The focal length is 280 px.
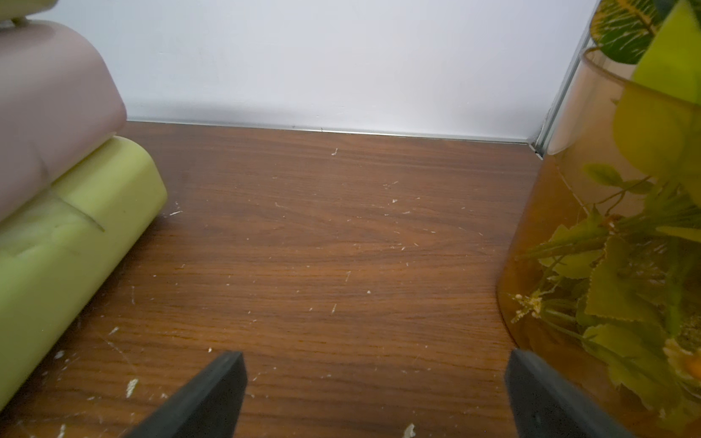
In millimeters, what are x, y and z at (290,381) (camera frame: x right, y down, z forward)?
(-38, 97, 187)

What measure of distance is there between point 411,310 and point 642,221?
148 mm

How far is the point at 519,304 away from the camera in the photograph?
201 mm

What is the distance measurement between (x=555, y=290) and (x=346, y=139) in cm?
35.2

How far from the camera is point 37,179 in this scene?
17.1 cm

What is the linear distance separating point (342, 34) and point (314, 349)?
1.212 ft

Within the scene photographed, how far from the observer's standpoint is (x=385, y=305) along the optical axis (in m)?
0.229

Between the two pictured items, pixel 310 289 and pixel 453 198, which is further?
pixel 453 198

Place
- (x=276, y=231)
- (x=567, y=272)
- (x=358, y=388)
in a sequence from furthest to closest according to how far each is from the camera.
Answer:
(x=276, y=231) > (x=358, y=388) > (x=567, y=272)

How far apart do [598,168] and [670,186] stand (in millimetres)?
30

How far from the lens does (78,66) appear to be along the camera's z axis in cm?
19.5

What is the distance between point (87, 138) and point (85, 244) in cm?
6.9

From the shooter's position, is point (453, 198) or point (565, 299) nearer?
point (565, 299)

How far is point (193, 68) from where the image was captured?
16.62 inches

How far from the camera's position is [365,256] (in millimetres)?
267

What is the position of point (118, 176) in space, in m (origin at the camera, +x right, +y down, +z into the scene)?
(-0.181, -0.031, 0.225)

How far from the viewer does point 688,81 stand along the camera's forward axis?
9.5 centimetres

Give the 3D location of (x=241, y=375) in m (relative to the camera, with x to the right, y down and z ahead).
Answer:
(-0.038, 0.051, 0.104)

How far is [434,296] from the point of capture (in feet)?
0.776

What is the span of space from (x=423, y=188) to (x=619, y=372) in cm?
23.9

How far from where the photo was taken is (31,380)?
18.6 centimetres

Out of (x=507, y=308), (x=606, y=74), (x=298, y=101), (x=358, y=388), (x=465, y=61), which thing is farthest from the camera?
(x=298, y=101)

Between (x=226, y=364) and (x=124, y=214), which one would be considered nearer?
(x=226, y=364)
